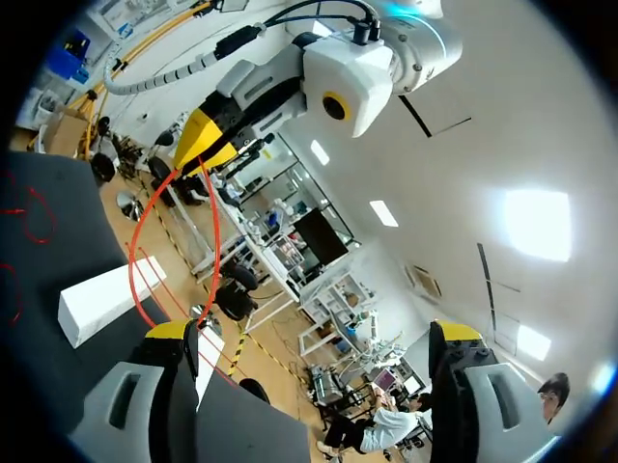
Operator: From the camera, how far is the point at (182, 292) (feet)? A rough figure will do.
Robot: 5 ft, roughly.
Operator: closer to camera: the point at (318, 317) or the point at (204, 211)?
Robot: Should be the point at (204, 211).
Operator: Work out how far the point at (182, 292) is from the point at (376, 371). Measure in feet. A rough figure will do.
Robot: Roughly 9 ft.
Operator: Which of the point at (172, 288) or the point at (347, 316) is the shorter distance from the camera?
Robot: The point at (172, 288), I think.
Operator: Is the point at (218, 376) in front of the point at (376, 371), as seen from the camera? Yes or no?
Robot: Yes
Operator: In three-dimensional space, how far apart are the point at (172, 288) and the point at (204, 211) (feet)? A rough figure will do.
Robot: Roughly 7 ft in a straight line.
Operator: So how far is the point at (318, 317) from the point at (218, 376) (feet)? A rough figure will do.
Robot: Approximately 15 ft.
